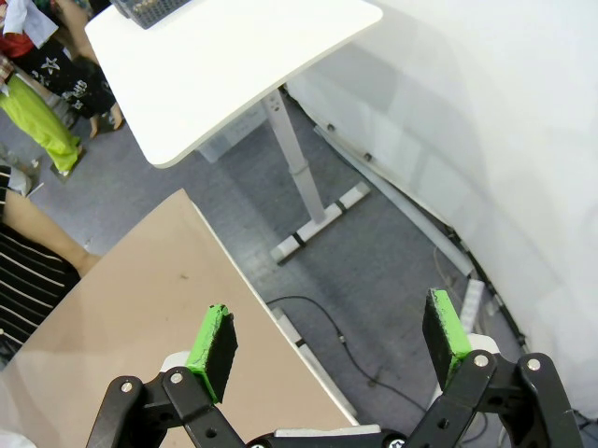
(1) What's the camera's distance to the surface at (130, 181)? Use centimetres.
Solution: About 182.7 centimetres.
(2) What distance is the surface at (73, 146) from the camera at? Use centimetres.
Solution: About 197.8 centimetres.
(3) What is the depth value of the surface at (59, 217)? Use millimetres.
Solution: About 1821 millimetres.
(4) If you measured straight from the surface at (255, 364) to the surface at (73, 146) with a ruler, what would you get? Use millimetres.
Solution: About 2338 millimetres.
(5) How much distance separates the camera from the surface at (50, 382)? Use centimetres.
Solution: About 44.2 centimetres.
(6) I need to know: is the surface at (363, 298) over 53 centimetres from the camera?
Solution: Yep.
